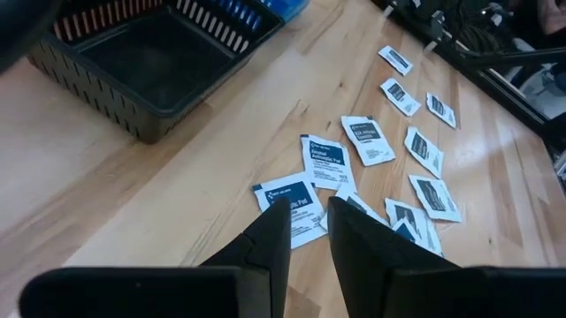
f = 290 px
Question: If the screen darkens row by row starting at the top, which of the small white printed packet at 405,102 or the alcohol pad packet at 292,186 goes dark first?
Answer: The small white printed packet.

Question: If this image loads line by line from the top down, which of the small white printed packet at 405,102 or the alcohol pad packet at 292,186 appears on screen first?
Answer: The small white printed packet.

Question: Were the alcohol pad packet at 292,186 and the small white printed packet at 405,102 swapped, would the camera then see the alcohol pad packet at 292,186 to the left or right of the small white printed packet at 405,102?
Answer: Right.

Question: Is pulling the small white printed packet at 405,102 to the right in the photo a way to move it away from the alcohol pad packet at 292,186?
Answer: Yes.

Question: Moving straight at a fixed speed, which of the small white printed packet at 405,102 or the alcohol pad packet at 292,186 would take the camera fewer seconds to touch?
Answer: The alcohol pad packet.

